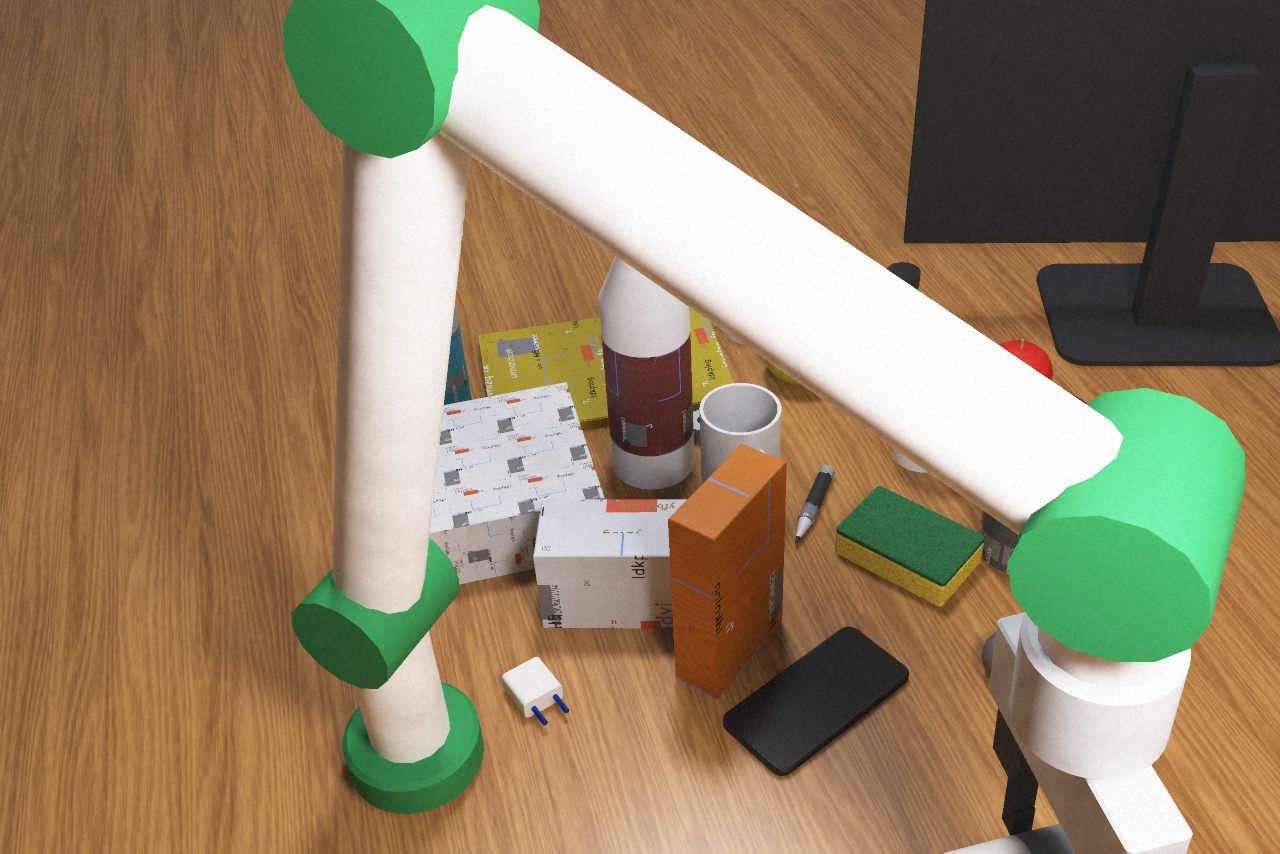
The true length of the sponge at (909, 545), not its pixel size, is 109 mm.
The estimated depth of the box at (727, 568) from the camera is 944 mm.
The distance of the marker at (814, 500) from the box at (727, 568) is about 239 mm.
